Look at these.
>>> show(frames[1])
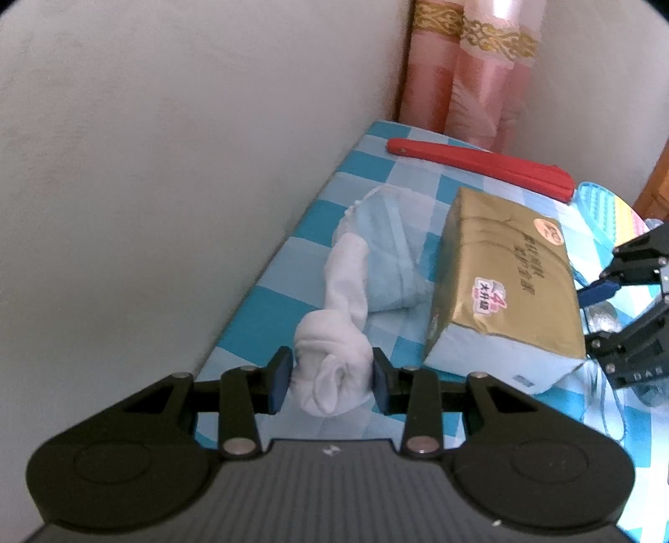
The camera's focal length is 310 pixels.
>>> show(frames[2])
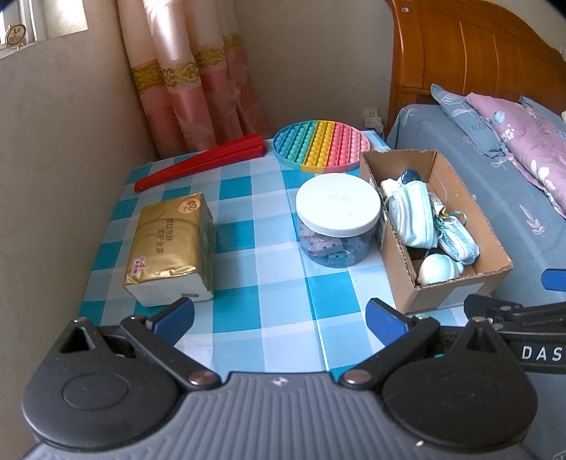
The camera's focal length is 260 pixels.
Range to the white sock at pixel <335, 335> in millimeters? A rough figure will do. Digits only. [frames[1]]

138

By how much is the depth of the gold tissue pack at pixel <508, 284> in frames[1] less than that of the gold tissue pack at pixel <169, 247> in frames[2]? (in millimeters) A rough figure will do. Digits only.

122

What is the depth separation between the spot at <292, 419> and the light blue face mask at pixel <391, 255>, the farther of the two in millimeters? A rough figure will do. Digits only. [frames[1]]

53

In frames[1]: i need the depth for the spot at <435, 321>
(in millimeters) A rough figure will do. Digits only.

185

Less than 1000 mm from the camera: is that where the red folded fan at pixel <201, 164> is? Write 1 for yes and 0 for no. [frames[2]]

1

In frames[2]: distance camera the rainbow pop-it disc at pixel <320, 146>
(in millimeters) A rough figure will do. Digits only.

492

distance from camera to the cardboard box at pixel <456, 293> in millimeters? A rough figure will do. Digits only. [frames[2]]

232

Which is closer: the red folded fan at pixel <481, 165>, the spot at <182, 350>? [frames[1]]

spot at <182, 350>

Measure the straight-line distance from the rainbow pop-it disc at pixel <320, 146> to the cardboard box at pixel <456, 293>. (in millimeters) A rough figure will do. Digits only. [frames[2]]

370

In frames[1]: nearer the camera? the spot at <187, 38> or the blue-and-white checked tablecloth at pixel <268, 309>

spot at <187, 38>

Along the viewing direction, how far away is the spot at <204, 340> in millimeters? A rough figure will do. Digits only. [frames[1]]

187

